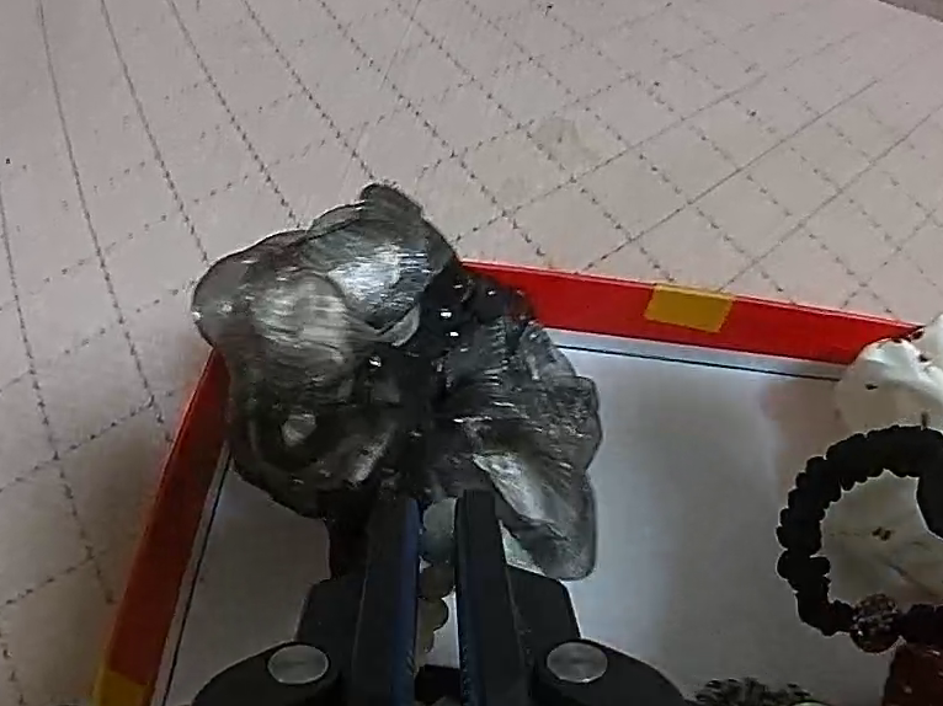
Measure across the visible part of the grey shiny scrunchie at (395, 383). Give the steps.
Real size ~ 9.9 cm
Edges: (248, 246), (567, 581)
Size in pixels = sqrt((567 - 248)**2 + (581 - 246)**2) = 463 px
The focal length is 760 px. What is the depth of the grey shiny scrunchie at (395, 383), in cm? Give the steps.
Distance = focal length * real size / size in pixels = 760 * 9.9 / 463 = 16.3 cm
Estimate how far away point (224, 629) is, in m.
0.169
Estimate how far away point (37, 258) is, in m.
0.248
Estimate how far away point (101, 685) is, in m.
0.136
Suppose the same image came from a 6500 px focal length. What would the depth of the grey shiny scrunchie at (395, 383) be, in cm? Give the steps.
Distance = focal length * real size / size in pixels = 6500 * 9.9 / 463 = 139.0 cm
